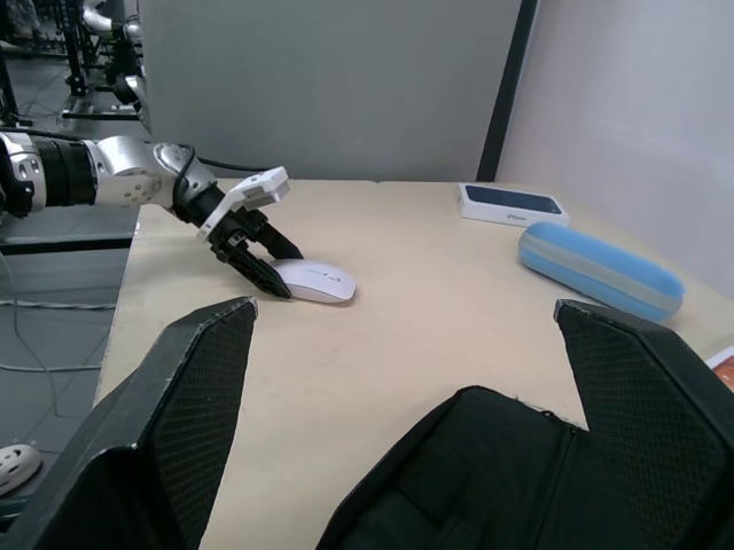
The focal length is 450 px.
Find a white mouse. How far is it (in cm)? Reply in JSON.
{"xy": [317, 281], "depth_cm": 47.6}
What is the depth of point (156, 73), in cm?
70.6
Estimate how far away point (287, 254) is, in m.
0.51
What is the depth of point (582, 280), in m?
0.55
